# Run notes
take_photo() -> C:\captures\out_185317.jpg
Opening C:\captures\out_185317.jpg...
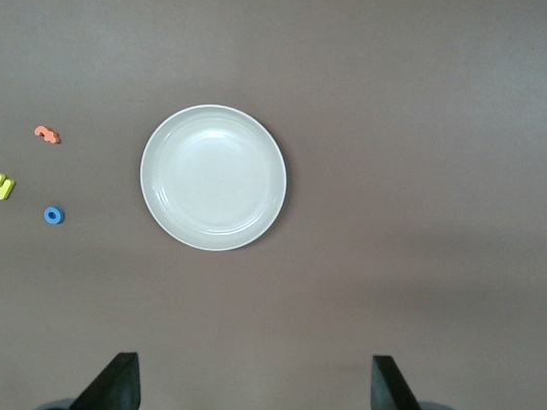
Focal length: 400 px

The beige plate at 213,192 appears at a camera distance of 22.2 inches.
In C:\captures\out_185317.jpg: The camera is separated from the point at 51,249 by 23.9 inches.
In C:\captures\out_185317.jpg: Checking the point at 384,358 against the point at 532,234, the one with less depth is the point at 384,358.
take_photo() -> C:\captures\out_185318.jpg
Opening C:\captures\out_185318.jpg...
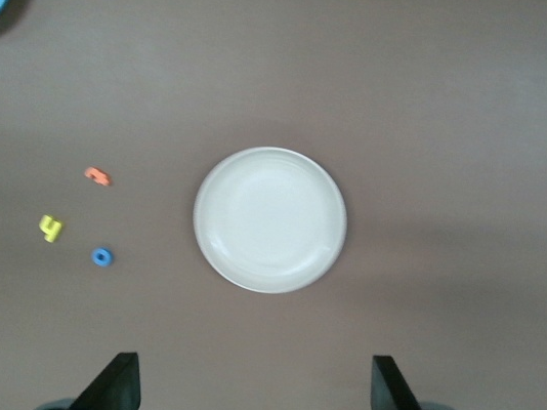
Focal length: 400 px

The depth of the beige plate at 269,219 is 21.5 inches.
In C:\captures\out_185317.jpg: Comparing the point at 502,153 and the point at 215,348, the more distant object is the point at 215,348.
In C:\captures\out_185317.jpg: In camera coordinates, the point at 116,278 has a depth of 23.9 inches.
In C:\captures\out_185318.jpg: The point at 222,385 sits 23.8 inches from the camera.
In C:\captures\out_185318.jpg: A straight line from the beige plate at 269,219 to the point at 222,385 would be 11.0 inches long.
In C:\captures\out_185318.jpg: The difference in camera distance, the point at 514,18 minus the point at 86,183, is -2.9 inches.
